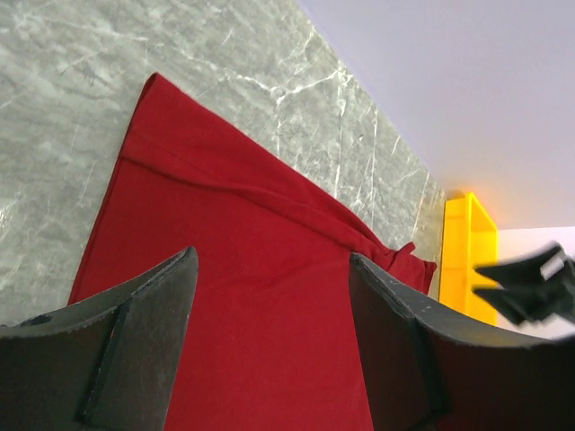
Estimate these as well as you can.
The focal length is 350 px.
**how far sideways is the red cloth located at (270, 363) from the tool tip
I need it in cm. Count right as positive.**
-1.2

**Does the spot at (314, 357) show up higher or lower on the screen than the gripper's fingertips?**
lower

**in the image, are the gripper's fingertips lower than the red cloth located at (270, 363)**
no

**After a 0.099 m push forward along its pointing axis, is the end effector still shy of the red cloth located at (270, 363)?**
no

